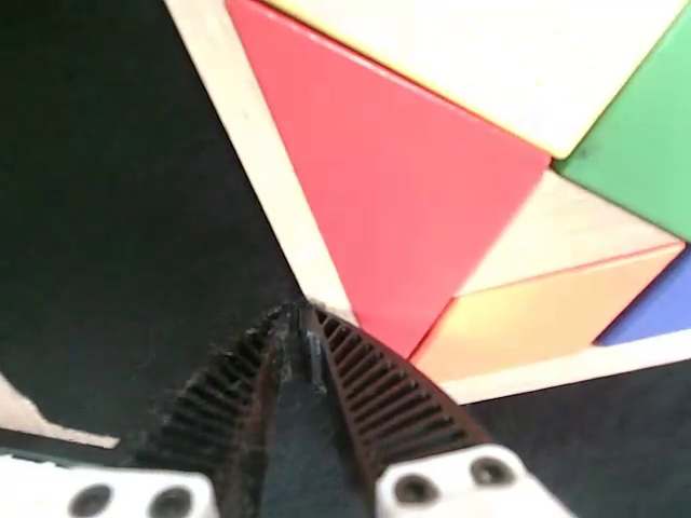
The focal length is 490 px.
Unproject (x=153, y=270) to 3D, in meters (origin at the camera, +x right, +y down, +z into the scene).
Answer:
(-0.045, 0.005, 0.121)

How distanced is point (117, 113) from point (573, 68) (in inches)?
3.59

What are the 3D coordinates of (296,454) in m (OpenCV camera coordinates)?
(-0.013, 0.063, 0.152)

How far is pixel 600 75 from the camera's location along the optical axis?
9.2 centimetres

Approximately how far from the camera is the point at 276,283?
0.400 feet

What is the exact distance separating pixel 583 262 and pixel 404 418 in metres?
0.06

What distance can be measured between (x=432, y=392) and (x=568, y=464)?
8.4cm

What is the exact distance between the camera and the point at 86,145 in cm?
10.7

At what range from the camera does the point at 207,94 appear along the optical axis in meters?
0.10

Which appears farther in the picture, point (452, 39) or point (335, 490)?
point (335, 490)

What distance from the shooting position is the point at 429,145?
10.0 centimetres

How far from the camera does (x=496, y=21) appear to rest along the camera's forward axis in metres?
0.09

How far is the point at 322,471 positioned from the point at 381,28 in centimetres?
12.8

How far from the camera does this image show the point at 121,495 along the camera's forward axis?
2.87 inches

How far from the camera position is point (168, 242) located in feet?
0.38

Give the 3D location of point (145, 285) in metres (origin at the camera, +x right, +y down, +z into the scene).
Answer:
(-0.048, 0.008, 0.123)

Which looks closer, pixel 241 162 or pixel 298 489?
pixel 241 162

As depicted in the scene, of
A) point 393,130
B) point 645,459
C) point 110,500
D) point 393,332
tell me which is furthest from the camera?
point 645,459

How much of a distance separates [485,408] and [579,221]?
61mm

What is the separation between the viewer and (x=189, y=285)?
123 mm

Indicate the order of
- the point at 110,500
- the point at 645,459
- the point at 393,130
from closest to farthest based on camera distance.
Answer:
the point at 110,500 < the point at 393,130 < the point at 645,459

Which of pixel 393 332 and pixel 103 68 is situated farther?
pixel 393 332

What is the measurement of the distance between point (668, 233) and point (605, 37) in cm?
4.8
